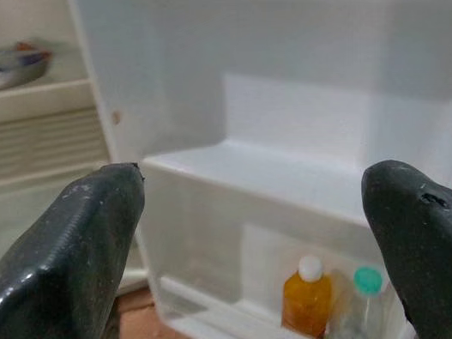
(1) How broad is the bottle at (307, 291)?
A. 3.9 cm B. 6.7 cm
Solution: B.
